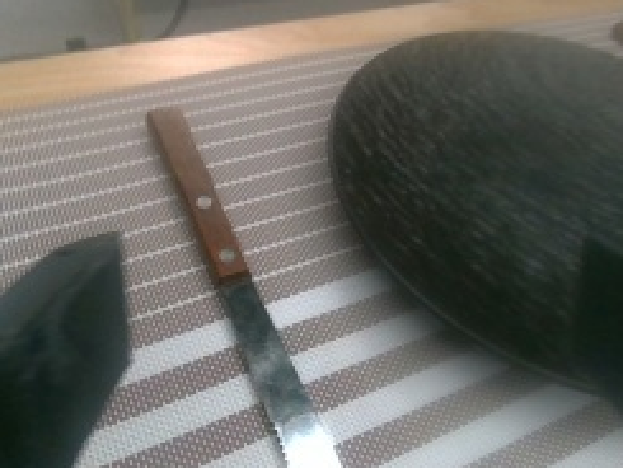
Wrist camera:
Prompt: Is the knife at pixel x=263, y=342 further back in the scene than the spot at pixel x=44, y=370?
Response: yes

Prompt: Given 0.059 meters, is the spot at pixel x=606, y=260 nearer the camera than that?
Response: no

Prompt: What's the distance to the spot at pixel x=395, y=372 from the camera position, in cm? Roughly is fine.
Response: That's 19 centimeters.

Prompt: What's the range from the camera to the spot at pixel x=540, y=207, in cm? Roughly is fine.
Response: Roughly 24 centimeters.

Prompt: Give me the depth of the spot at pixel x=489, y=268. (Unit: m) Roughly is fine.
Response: About 0.21 meters.

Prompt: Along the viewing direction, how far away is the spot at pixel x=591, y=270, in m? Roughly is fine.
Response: About 0.10 meters.

